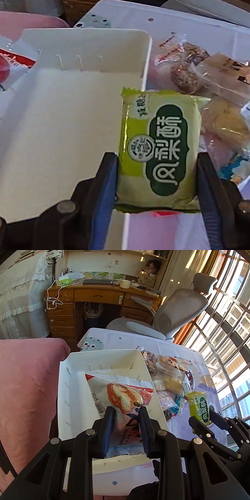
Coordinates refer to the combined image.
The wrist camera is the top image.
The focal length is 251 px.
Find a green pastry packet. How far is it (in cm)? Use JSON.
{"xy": [161, 152], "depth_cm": 11.5}
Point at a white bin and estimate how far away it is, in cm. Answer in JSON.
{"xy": [57, 115], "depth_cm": 36.5}
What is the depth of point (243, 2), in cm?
99.6
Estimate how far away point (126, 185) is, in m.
0.11
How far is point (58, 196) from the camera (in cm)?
28.4
